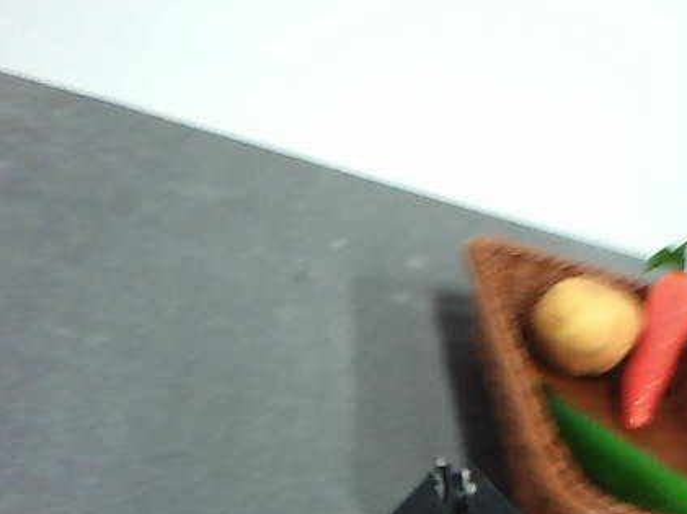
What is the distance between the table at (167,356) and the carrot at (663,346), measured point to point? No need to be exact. 0.30 meters
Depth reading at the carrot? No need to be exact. 0.49 meters
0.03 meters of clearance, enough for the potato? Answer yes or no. No
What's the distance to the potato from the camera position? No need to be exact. 0.46 meters
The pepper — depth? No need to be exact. 0.37 meters
